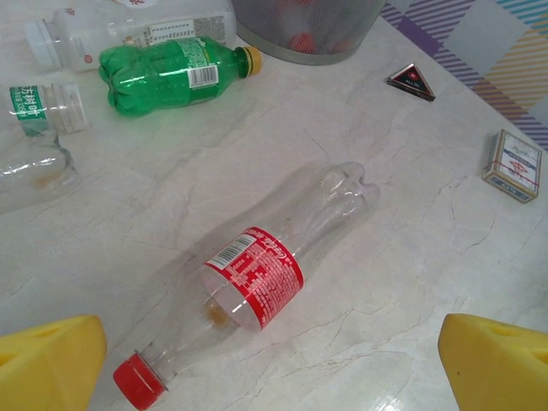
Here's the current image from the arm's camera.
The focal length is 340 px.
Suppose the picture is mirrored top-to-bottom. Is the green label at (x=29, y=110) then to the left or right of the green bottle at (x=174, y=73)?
Left
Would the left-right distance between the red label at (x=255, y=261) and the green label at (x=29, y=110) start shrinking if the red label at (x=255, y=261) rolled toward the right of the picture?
No
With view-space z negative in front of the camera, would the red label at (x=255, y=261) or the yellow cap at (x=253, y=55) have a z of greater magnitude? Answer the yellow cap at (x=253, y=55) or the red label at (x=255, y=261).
The yellow cap
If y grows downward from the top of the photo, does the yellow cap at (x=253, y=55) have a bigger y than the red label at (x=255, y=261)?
No
